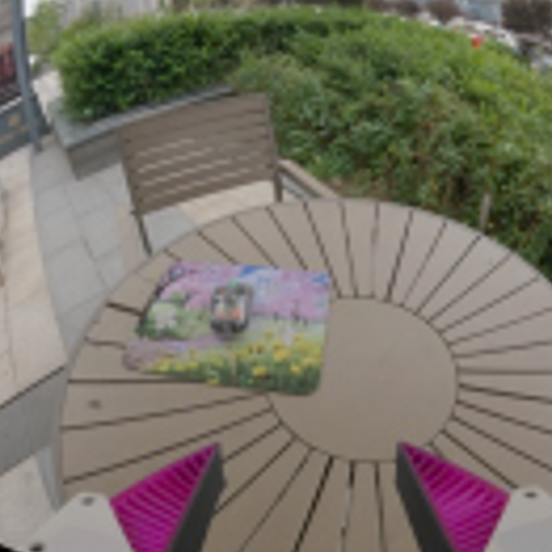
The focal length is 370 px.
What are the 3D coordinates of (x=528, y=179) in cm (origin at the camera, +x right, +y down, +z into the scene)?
(119.7, -50.5, 143.1)

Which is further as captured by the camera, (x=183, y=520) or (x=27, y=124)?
(x=27, y=124)

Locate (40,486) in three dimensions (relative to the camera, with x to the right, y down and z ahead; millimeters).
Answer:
(-921, 747, 986)

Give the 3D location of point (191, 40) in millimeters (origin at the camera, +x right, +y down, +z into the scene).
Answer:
(-874, -2317, 2981)

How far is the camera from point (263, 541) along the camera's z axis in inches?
11.80

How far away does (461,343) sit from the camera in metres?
0.469

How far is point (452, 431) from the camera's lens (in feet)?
1.222

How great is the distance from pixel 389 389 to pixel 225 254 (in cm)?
35.7

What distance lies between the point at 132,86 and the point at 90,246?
1.845 m

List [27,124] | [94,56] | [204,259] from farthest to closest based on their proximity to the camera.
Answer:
1. [27,124]
2. [94,56]
3. [204,259]

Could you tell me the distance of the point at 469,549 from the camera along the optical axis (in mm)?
66

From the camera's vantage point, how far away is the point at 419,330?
0.492 metres

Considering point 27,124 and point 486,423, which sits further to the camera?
point 27,124

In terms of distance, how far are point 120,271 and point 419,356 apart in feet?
5.653

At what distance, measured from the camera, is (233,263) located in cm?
61.7

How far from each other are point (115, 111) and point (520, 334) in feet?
11.790

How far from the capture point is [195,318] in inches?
20.67

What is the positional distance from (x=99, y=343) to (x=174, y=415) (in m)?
0.177

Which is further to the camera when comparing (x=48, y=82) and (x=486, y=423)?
(x=48, y=82)

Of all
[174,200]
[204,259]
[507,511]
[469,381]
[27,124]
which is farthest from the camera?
[27,124]

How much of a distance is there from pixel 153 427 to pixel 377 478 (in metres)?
0.266

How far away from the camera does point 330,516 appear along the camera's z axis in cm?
31.6

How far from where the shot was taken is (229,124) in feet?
3.668
